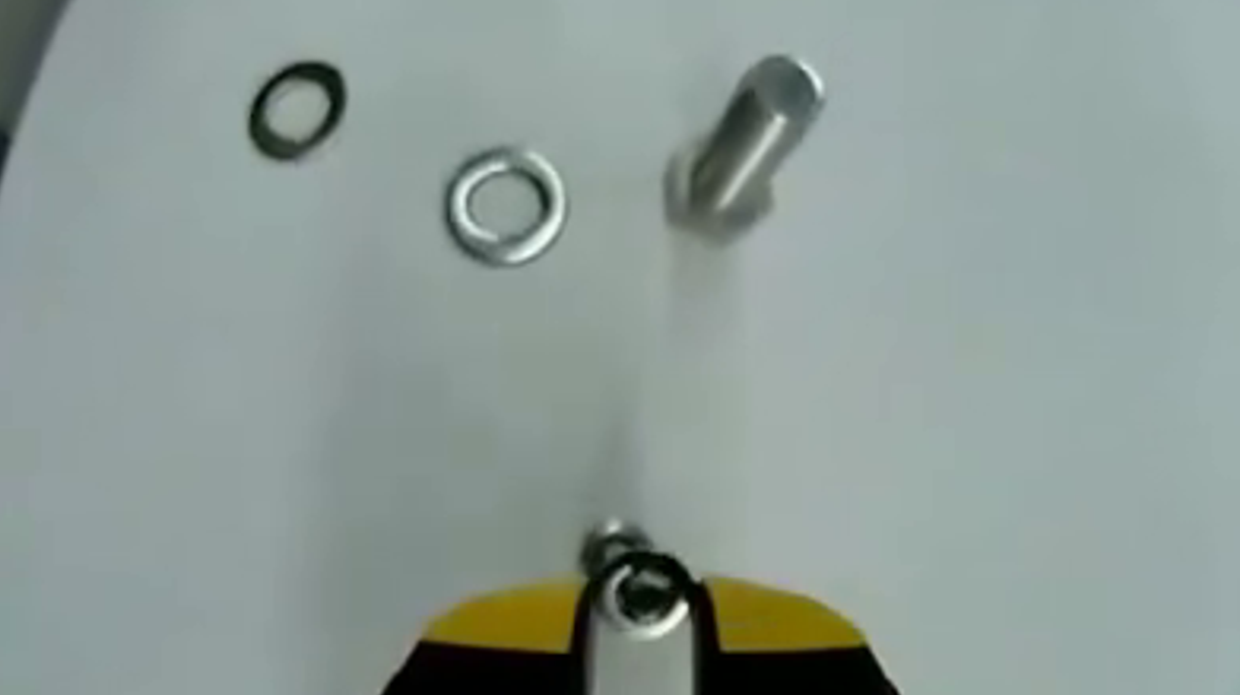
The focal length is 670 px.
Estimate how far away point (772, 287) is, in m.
0.20
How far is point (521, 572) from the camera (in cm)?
16.7
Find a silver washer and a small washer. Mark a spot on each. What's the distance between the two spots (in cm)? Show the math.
Silver washer: at (524, 163), depth ≈ 19.4 cm
Small washer: at (287, 147), depth ≈ 18.7 cm
Gap across the image ≈ 7.5 cm
Depth gap = 19.4 − 18.7 = 0.7 cm
Distance = √(gap across the image² + depth gap²) = √(7.5² + 0.7²) = 7.5 cm
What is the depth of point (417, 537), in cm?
16.6
